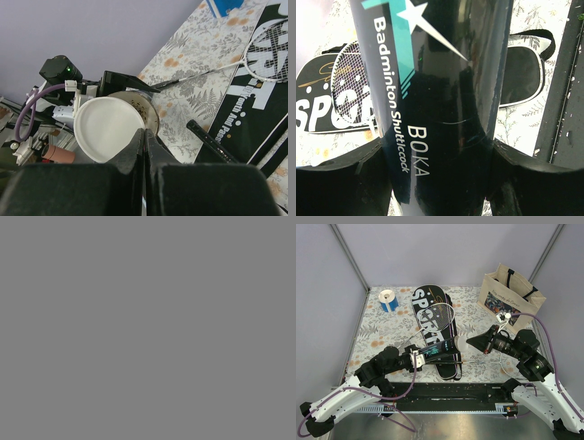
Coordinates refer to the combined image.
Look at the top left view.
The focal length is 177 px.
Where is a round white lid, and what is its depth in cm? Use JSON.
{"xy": [107, 131], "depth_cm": 16.3}
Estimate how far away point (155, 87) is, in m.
0.67
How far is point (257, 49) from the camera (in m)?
0.48
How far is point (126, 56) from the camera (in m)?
0.82
